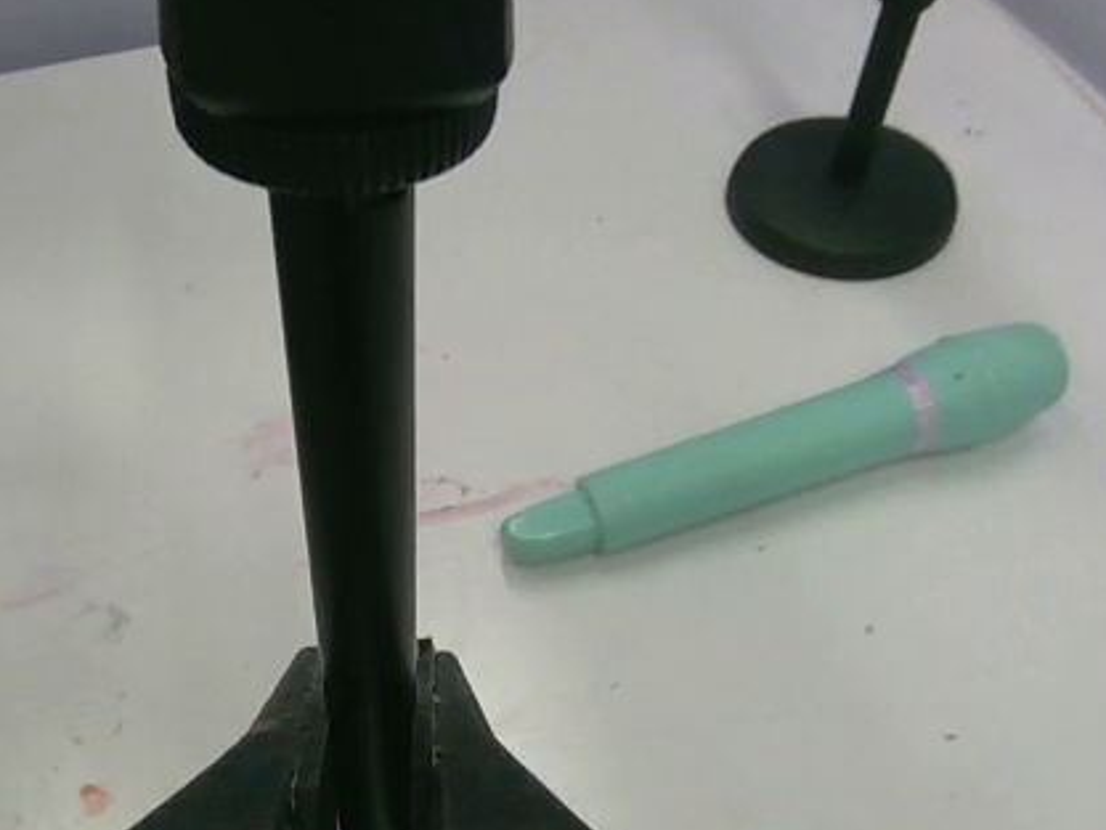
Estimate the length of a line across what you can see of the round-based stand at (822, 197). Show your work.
Real span ≈ 10.7 cm
Edges: (727, 189), (954, 209)
Span in the image = √((954 − 727)² + (209 − 189)²) = 228 px
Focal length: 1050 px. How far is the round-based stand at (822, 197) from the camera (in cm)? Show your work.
Depth = focal length × real span ÷ span in the image = 1050 × 10.7 ÷ 228 = 49.3 cm
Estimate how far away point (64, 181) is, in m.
0.578
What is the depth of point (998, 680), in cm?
37.8
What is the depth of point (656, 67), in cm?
59.7
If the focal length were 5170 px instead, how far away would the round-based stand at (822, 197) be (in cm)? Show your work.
Depth = focal length × real span ÷ span in the image = 5170 × 10.7 ÷ 228 = 242.6 cm
